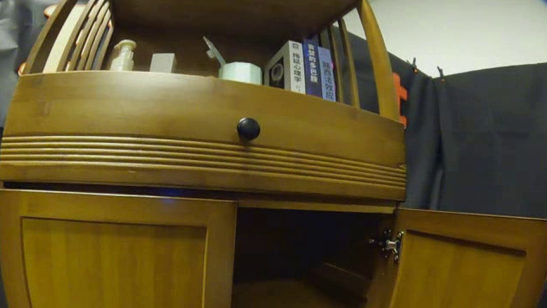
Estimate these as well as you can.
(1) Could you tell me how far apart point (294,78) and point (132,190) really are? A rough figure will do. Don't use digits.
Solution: Eighteen inches.
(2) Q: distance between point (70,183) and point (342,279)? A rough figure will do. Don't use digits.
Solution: Eighteen inches.
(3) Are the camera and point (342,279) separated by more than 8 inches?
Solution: Yes.
